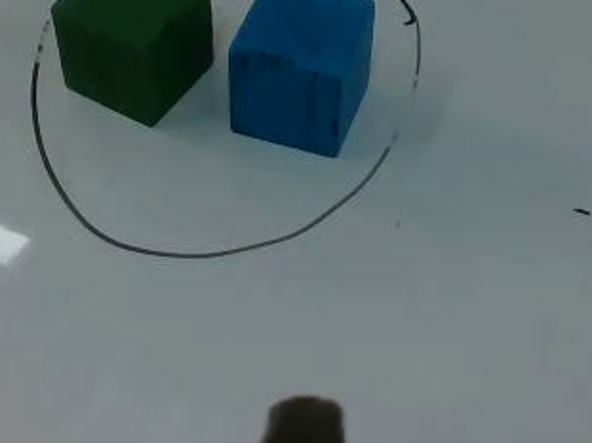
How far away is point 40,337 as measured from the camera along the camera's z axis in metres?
0.444

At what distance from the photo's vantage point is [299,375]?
43.5 cm

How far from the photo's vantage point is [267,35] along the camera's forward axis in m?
0.473

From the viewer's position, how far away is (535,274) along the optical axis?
1.530 feet

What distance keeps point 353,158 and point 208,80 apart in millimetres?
80

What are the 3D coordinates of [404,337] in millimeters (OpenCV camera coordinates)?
(41, 44, 446)

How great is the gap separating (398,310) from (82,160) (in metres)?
0.153

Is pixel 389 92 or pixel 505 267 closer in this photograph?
pixel 505 267

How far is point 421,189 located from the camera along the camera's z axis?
493 millimetres

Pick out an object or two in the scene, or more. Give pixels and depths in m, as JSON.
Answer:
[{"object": "green cube", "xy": [134, 31], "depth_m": 0.478}]

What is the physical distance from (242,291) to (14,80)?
0.526 ft

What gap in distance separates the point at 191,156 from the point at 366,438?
0.152 meters

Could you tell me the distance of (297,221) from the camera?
18.94 inches

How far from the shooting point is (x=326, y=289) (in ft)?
1.508

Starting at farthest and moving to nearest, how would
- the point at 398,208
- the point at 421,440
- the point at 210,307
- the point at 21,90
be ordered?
the point at 21,90 → the point at 398,208 → the point at 210,307 → the point at 421,440

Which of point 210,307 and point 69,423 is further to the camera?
point 210,307

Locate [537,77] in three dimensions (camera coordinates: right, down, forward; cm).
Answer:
(11.2, -6.7, 53.8)

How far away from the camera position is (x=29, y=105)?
0.522 m
